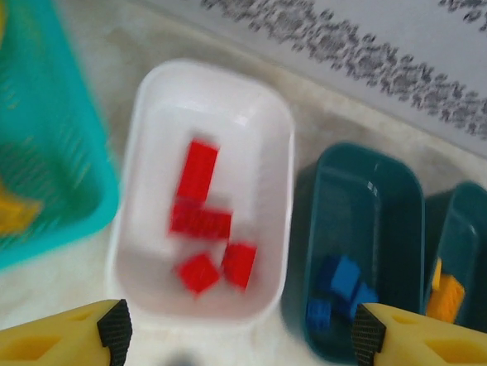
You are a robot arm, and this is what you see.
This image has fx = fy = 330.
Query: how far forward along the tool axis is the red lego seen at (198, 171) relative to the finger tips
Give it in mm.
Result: 254 mm
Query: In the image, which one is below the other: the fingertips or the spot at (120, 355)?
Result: The spot at (120, 355)
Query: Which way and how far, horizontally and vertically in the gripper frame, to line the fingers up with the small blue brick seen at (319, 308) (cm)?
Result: 9.0 cm right and 20.4 cm down
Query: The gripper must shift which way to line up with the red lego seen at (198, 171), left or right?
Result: Left
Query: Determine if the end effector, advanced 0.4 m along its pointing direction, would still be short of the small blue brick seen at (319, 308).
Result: No
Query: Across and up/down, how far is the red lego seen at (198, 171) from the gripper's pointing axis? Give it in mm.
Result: 47 mm left and 54 mm down
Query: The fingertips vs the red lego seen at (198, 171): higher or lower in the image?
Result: Lower
